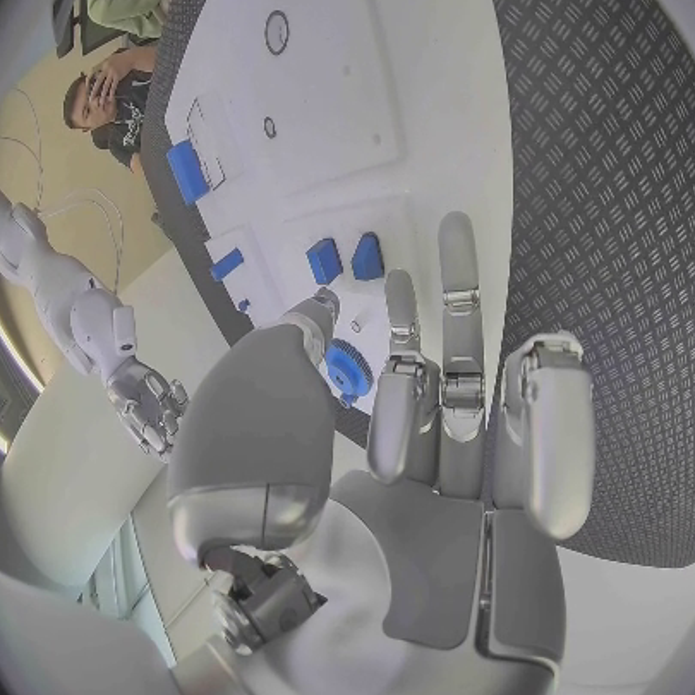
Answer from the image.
Of the pegs at <369, 258> and the gear at <345, 368>, which lies nearer to the camera? pegs
Say how far the gear at <345, 368> is from the pegs at <369, 258>. (Unit: cm) Leave out the unit. 11.5
camera-to-spot at <359, 285> minus camera-to-spot at <366, 143> (cm)? Leave out the unit. 5.9
